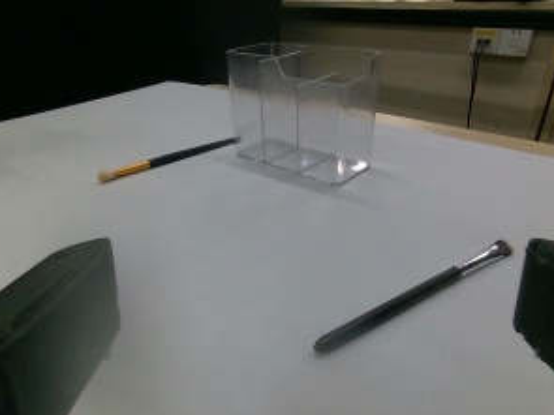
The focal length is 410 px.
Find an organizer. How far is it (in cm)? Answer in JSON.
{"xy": [303, 87], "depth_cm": 32.2}
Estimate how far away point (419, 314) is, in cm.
21.4
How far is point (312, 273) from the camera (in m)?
0.247
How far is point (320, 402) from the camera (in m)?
0.172
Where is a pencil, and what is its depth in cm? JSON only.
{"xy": [107, 175], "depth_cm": 37.1}
